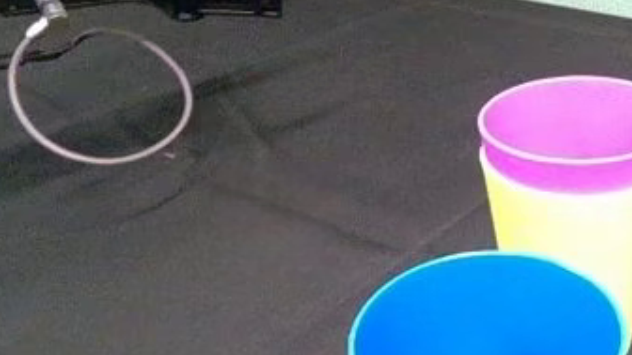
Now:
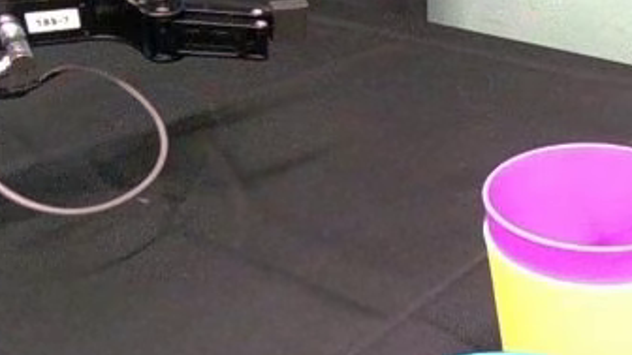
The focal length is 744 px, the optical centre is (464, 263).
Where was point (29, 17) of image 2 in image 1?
out of view
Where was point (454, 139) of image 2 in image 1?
[461, 93]
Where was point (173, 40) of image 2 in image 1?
out of view
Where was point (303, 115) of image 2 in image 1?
[317, 75]
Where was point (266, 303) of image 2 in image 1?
[286, 242]
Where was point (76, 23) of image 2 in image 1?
out of view
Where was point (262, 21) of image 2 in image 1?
out of view
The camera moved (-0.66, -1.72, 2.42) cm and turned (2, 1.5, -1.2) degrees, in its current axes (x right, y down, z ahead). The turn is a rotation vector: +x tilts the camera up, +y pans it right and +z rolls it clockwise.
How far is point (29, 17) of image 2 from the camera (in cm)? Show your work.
In image 1: out of view, so can't triangulate
Estimated depth ≈ 31.3 cm
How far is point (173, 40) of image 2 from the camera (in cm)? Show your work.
In image 1: out of view, so can't triangulate
Estimated depth ≈ 33.4 cm
